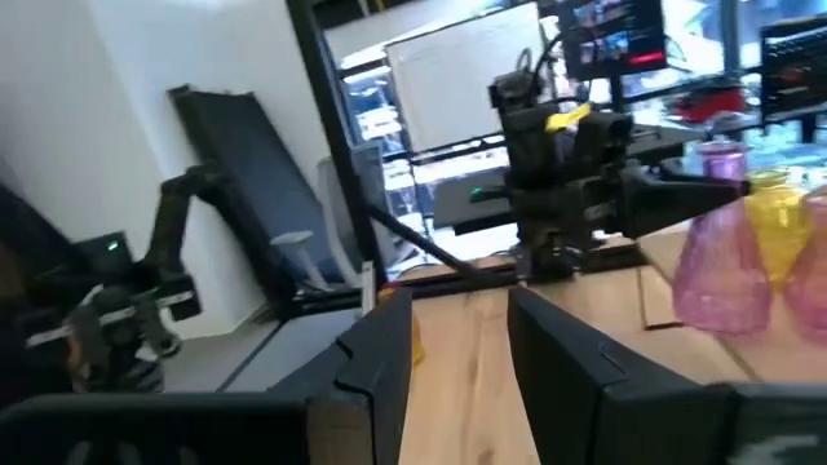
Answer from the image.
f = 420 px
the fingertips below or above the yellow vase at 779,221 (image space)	below
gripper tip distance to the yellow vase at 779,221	42.0 cm
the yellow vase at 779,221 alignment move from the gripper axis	right 31.7 cm, then down 6.8 cm
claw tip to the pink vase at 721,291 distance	31.4 cm
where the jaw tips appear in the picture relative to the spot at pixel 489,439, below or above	above
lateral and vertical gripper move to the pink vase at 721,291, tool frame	right 22.4 cm, then down 10.2 cm
